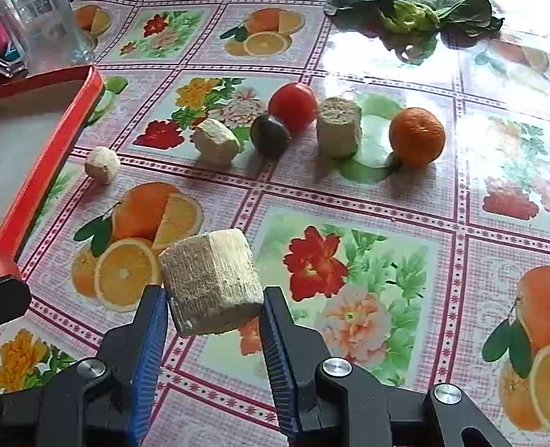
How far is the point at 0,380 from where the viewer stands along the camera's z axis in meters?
0.164

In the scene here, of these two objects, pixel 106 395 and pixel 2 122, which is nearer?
pixel 106 395

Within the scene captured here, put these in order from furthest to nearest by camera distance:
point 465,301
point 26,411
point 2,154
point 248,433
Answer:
point 2,154 > point 465,301 > point 248,433 > point 26,411

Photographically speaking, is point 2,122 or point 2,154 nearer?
point 2,154

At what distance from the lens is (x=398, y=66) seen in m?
0.285

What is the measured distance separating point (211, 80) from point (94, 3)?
0.259 m

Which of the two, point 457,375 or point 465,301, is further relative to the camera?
point 465,301

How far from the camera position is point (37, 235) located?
0.741 ft

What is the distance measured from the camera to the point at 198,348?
174mm

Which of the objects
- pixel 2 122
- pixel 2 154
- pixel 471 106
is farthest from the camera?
pixel 2 122

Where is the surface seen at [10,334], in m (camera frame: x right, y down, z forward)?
(-0.157, 0.072, 0.182)

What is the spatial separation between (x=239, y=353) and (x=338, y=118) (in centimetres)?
13.7

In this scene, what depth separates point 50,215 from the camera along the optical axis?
236 mm

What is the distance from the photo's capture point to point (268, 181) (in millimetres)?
232

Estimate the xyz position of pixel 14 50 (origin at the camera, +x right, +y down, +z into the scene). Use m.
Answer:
(-0.336, -0.229, 0.374)

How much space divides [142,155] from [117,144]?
30 mm

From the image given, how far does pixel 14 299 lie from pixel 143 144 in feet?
0.556

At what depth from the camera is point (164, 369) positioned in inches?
6.62

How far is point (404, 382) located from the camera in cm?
15.6

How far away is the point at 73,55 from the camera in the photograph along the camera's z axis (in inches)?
13.37

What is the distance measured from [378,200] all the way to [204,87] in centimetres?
17.7

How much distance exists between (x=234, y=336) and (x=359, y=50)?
0.257 meters

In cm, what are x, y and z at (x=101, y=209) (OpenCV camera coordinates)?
(-11.5, -0.8, 23.3)
